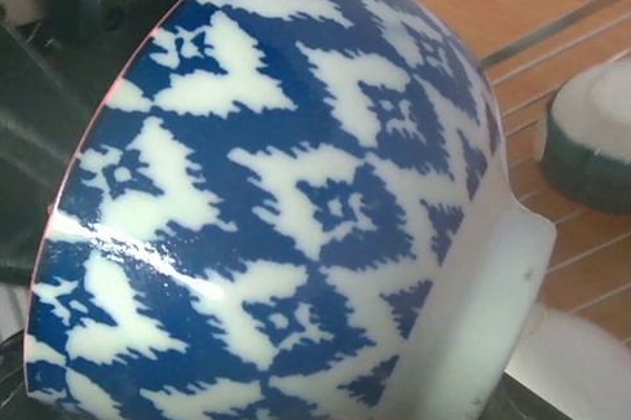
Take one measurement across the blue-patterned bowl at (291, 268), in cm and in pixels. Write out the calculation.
Physical span ≈ 6.5 cm
Edges: (79, 149), (516, 337)
Span in the image = √((516 - 79)² + (337 - 149)²) = 476 px
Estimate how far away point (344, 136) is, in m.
0.063
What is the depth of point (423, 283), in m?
0.067
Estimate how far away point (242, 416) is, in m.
0.066
